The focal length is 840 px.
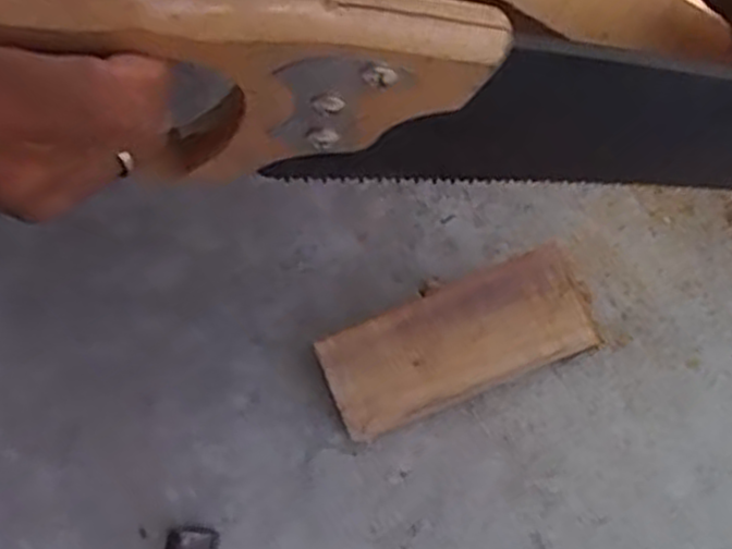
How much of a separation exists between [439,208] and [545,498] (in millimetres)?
175

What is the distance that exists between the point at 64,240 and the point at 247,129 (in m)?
0.260

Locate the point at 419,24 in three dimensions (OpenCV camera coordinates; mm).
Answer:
(18, -74, 257)

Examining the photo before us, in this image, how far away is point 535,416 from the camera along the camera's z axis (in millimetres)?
443

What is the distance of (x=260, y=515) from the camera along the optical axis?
0.458 metres

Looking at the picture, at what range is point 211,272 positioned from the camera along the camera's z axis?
0.508m

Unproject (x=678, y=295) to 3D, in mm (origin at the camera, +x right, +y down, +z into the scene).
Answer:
(176, 12, 449)

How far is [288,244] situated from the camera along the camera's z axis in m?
0.502

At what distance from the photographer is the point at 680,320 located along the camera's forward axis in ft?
1.457

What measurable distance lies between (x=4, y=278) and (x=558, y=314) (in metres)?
0.327

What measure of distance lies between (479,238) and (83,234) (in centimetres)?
23.5

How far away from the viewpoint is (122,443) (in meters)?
0.486

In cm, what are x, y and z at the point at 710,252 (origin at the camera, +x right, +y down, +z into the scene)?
(19.6, -1.3, 45.2)

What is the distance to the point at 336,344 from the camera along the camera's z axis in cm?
43.6

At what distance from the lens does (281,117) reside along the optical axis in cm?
30.0

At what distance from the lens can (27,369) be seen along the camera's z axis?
513 mm
